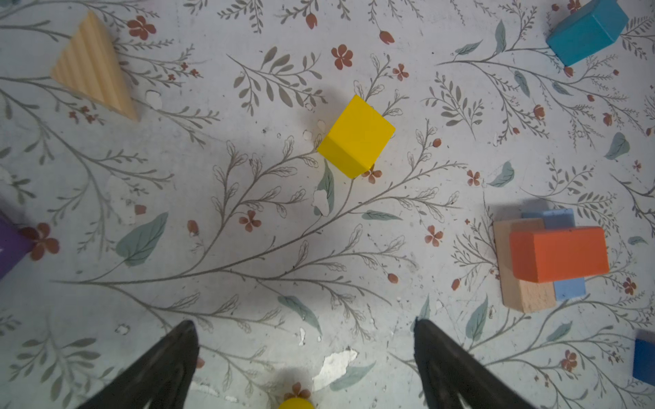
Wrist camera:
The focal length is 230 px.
Vertical direction of the tan block at (521, 286) from the tan ridged wedge in the frame: down
The tan block at (521, 286) is offset from the yellow cube at (355, 136), in the camera's directions, by 0.121 meters to the right, 0.089 meters down and 0.030 meters forward.
Moving the yellow cube at (355, 136) over to the tan ridged wedge requires a horizontal shift in the frame to the left.
